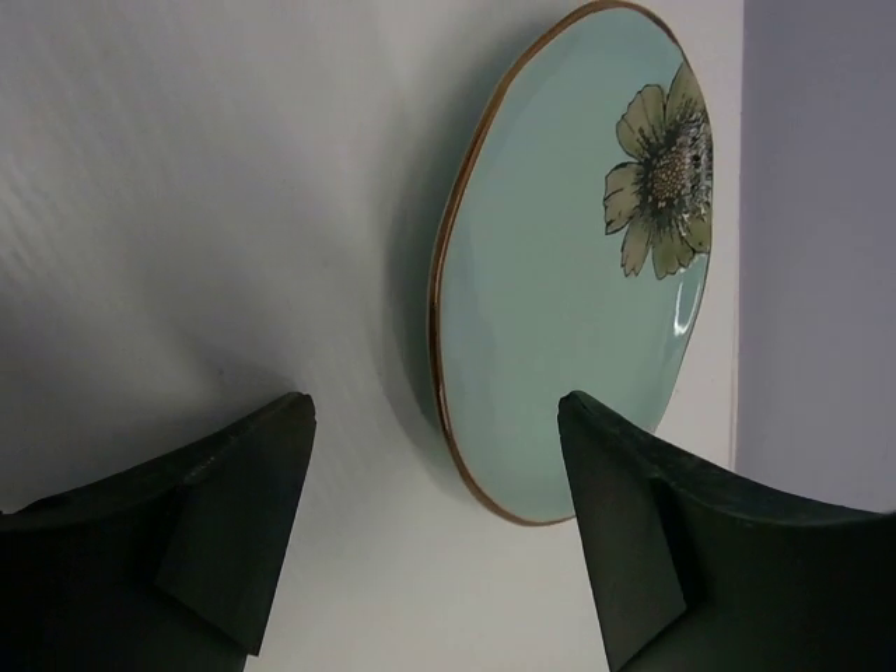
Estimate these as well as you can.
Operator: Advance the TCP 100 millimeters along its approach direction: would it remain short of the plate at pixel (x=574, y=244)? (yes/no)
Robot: no
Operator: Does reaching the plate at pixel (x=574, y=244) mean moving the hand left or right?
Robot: right
